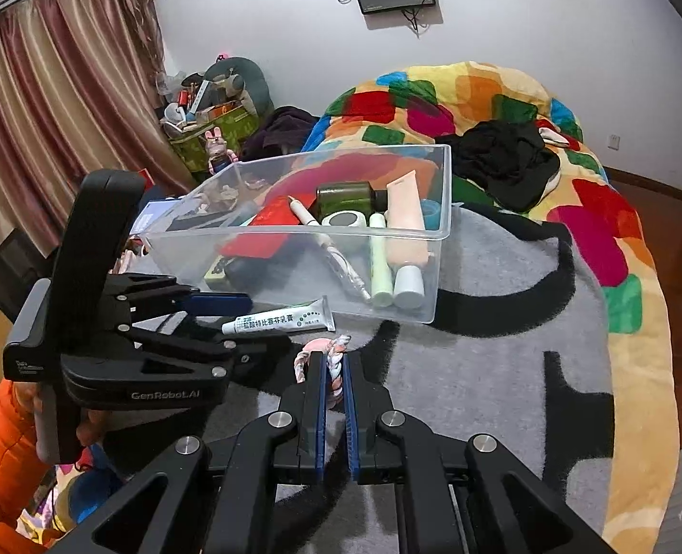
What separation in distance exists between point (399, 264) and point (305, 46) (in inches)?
72.97

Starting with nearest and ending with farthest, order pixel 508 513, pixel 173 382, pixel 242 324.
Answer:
pixel 508 513, pixel 173 382, pixel 242 324

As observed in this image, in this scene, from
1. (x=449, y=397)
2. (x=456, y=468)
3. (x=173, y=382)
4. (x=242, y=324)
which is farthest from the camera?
(x=242, y=324)

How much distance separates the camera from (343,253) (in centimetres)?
16.8

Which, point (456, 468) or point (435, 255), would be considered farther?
point (435, 255)

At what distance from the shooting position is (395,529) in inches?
3.89

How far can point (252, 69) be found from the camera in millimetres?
1497

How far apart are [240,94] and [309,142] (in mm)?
1203

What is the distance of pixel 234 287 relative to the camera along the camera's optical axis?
0.232 m

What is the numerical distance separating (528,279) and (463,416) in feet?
0.399

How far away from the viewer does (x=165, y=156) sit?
160.8 centimetres

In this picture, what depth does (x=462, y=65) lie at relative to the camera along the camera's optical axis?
659 mm

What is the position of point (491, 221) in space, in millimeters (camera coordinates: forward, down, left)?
(246, -52, -140)

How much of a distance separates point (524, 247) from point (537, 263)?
1.9 centimetres

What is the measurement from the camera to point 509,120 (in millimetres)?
645

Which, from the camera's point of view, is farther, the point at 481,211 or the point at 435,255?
the point at 481,211

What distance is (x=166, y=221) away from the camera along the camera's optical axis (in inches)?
9.90

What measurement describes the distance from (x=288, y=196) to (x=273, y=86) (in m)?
1.799

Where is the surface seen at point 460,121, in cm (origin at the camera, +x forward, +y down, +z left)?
(70.9, -44.4, -34.3)

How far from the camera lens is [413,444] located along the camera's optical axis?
6.5cm

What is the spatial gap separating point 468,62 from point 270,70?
140.4 cm

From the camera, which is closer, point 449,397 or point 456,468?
point 456,468

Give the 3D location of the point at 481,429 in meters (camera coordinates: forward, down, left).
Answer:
(0.129, 0.080, -0.076)
